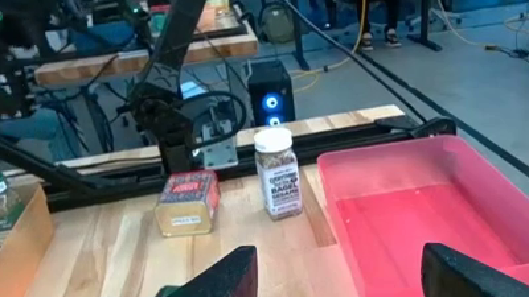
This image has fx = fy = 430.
To grasp the jar @ [273, 140], the jaws have to slide left.
From where the picture was taken, the jar @ [273, 140] is about 514 mm away.
